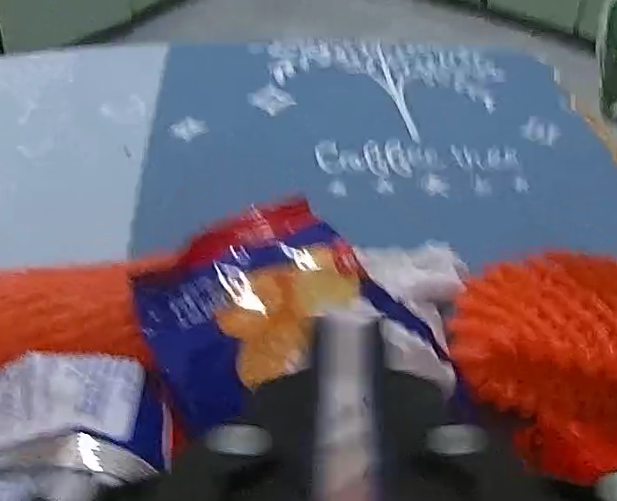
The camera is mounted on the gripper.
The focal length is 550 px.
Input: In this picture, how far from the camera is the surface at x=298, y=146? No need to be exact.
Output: 34 centimetres
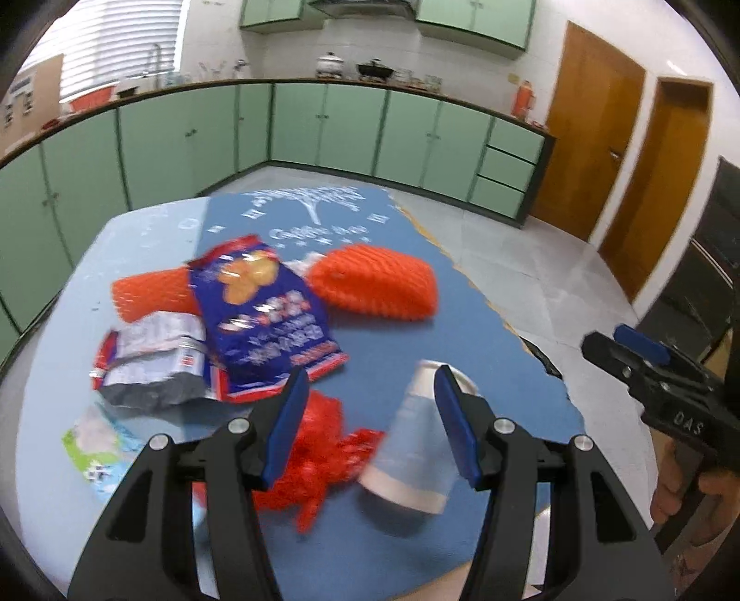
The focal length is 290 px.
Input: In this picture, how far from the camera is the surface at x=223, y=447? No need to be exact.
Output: 6 centimetres
